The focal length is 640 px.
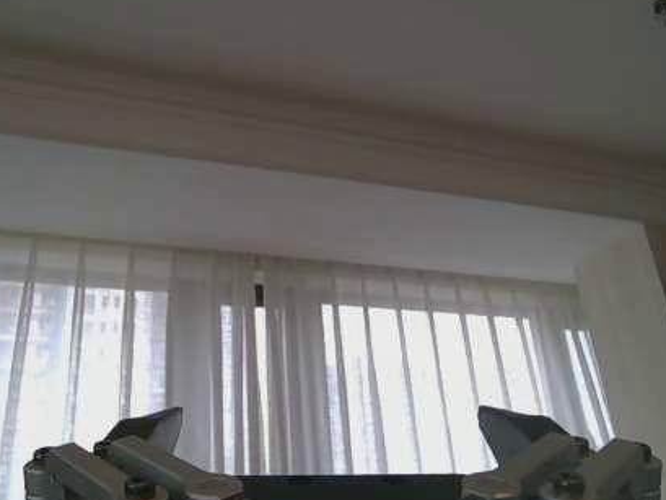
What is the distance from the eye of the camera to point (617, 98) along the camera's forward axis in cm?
224.9

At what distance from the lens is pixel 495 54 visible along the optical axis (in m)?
2.00

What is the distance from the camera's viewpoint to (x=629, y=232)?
261.4cm

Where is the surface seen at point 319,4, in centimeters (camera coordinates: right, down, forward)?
(-3.7, -66.3, 175.6)

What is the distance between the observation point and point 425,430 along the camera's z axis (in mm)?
2852

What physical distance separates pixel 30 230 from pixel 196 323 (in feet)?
2.43

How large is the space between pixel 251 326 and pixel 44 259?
88.2 cm

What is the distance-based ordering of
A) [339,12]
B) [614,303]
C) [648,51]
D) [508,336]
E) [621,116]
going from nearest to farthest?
[339,12], [648,51], [621,116], [614,303], [508,336]

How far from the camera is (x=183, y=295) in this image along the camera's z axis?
8.778 ft

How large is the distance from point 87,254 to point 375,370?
4.380 ft

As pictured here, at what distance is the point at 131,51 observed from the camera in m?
1.86

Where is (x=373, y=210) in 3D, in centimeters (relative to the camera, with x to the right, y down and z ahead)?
(14.6, -14.3, 237.3)

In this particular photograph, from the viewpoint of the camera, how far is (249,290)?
9.222 ft

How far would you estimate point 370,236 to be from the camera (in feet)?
8.54

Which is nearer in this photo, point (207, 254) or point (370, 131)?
point (370, 131)

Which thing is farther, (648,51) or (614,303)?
(614,303)

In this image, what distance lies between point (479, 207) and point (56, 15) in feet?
5.00

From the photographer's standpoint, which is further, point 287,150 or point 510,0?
point 287,150

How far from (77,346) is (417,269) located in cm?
163.2

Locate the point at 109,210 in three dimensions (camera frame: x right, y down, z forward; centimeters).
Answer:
(-79.4, -14.0, 225.6)

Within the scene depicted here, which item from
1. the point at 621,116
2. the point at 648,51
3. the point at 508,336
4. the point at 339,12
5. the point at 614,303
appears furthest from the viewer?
the point at 508,336

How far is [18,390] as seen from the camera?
227.0 centimetres

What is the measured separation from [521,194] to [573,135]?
11.94 inches
